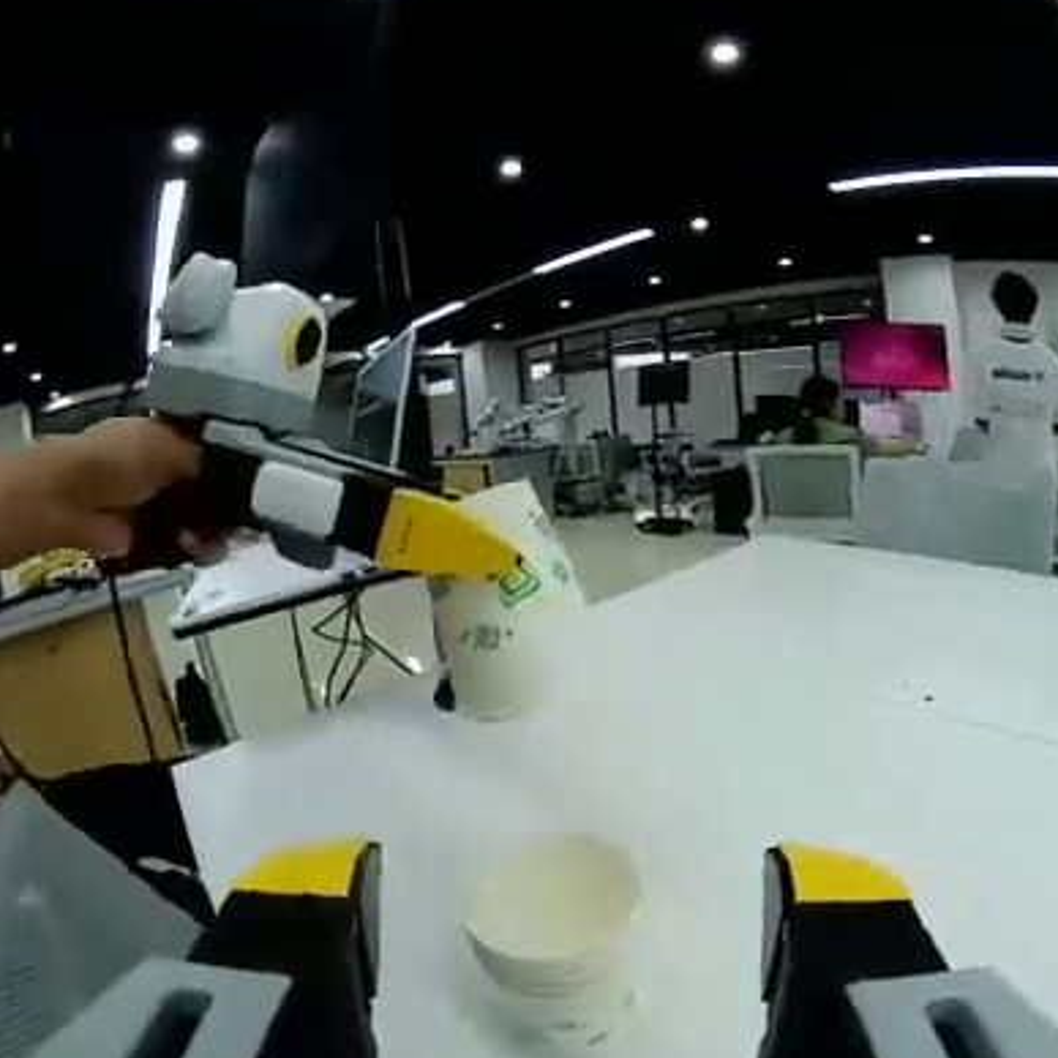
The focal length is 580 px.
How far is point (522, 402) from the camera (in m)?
5.609
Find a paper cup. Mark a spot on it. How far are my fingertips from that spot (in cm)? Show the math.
Where the fingertips would meet: pixel (614, 806), depth ≈ 12.8 cm
Paper cup: pixel (500, 628), depth ≈ 20.5 cm
Forward = object depth − fingertip depth = 20.5 − 12.8 = 7.7 cm
Right of the fingertips ≈ -3.5 cm
Down from the fingertips ≈ -3.5 cm
Straight-line distance = √(forward² + right² + down²) = √(7.7² + (-3.5)² + (-3.5)²) = 9.2 cm
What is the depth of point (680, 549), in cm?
415.7
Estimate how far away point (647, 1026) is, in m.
0.220
